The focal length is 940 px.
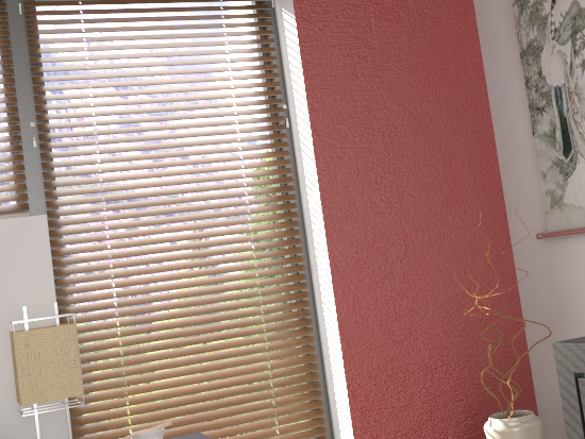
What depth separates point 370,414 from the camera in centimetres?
353

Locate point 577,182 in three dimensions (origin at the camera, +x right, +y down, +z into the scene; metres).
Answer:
(1.02, -0.13, 3.33)

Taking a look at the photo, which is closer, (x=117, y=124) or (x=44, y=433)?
(x=44, y=433)

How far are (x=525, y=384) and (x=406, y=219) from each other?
83 centimetres

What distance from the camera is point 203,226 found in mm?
3568

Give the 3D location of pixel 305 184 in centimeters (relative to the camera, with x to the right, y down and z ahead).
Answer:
(5, -14, 368)

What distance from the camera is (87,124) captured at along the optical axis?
136 inches

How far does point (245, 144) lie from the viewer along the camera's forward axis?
12.2 ft

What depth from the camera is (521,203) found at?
12.1 ft

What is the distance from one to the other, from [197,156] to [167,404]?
934 mm

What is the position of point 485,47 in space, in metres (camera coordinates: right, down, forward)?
(0.79, -0.71, 3.81)

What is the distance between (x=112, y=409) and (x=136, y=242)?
0.61 meters

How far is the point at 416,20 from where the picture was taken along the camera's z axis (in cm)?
376

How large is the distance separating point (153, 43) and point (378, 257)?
1.20 meters

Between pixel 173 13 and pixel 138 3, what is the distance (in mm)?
167

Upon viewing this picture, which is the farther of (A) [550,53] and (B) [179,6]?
(B) [179,6]

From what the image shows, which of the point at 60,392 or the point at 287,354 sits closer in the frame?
the point at 60,392

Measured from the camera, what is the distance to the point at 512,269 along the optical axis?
12.4 feet

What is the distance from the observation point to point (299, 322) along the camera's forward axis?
144 inches

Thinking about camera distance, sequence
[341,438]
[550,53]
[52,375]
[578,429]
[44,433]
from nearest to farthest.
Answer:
[578,429] < [52,375] < [44,433] < [550,53] < [341,438]

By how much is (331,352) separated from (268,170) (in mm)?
743

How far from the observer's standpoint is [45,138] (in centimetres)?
340

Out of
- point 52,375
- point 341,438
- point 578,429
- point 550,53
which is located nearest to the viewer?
point 578,429
